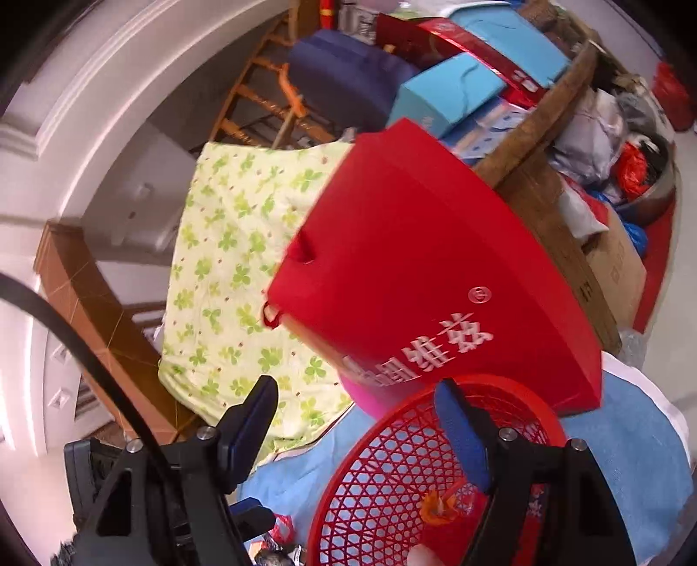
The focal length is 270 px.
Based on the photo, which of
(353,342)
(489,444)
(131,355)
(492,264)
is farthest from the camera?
(131,355)

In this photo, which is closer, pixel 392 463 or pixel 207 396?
pixel 392 463

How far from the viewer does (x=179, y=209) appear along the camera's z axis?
2.721 metres

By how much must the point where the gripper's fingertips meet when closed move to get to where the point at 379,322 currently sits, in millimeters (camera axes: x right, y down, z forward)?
(21, -23, 99)

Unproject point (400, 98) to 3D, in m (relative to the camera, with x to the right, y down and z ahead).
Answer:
(0.082, -0.363, 0.357)

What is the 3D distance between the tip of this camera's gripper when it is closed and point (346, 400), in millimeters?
865

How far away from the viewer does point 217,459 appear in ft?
0.223

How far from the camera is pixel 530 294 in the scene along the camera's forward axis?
0.159 metres

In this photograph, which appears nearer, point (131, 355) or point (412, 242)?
point (412, 242)

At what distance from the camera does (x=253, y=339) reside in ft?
3.743

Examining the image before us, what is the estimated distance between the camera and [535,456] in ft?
0.204

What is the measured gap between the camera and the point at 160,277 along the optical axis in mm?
2978

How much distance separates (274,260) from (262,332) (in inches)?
15.62

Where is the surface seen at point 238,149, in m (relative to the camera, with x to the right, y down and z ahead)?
(-0.531, -0.728, 1.003)

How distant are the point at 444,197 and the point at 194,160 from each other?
3.342 metres

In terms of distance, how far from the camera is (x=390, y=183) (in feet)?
0.514

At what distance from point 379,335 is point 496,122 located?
47.1cm

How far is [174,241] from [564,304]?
13.194 feet

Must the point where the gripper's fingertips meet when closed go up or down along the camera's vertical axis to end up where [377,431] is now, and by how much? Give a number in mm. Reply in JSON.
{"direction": "down", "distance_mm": 96}

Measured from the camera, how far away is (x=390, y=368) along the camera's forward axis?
26.5 centimetres

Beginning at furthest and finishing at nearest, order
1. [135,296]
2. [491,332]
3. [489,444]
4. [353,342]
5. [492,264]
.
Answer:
[135,296] → [353,342] → [491,332] → [492,264] → [489,444]

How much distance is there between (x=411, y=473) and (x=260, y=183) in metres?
0.987

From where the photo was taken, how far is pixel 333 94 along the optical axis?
491 mm

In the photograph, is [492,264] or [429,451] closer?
[492,264]

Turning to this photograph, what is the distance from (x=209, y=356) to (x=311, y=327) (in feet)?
3.675

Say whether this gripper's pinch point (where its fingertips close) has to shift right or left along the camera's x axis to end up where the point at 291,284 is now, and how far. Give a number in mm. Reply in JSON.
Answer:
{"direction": "left", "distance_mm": 58}

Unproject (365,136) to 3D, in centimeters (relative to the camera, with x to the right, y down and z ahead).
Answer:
(0.8, -11.1, 14.8)
